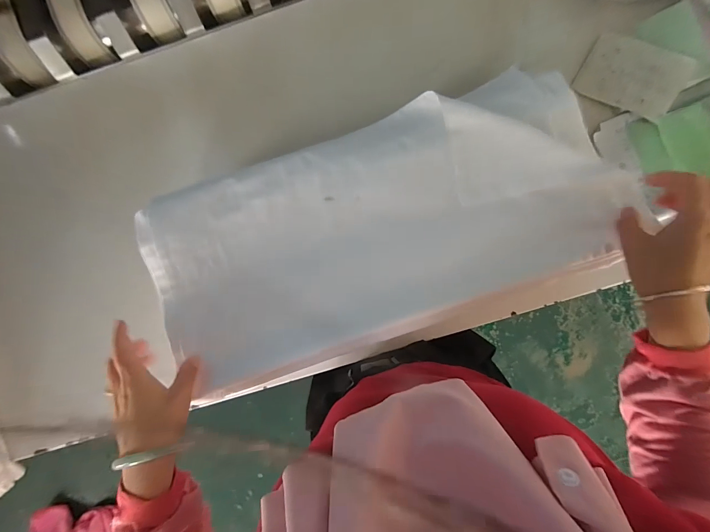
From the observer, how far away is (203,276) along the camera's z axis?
410 mm

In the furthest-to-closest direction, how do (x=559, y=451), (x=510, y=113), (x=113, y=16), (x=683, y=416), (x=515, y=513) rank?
(x=113, y=16)
(x=510, y=113)
(x=683, y=416)
(x=559, y=451)
(x=515, y=513)

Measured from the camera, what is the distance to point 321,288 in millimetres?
416

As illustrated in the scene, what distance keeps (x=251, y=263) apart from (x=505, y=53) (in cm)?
50.6

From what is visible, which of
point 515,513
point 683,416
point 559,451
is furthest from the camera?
point 683,416

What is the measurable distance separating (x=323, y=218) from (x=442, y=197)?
14.9cm

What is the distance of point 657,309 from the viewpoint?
30.3cm

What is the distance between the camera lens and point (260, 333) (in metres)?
0.402

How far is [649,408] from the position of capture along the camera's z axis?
320 millimetres

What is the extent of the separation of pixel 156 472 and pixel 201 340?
13.7 centimetres

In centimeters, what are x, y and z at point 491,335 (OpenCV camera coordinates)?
(53.4, 27.1, 129.8)

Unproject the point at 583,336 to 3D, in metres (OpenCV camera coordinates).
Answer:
(0.888, 0.273, 1.289)

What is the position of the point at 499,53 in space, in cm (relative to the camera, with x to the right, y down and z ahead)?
(22.9, -33.9, 52.6)

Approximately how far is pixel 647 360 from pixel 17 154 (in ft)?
2.976

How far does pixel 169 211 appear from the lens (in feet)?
1.381

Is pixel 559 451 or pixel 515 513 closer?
pixel 515 513

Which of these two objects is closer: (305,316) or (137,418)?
(137,418)

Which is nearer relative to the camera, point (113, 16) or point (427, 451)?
point (427, 451)

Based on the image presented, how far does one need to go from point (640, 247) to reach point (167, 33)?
711mm

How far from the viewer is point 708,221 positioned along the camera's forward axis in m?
0.281

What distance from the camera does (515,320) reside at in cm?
129.3

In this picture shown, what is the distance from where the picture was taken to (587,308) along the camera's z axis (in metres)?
1.273

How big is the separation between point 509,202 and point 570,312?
1139mm
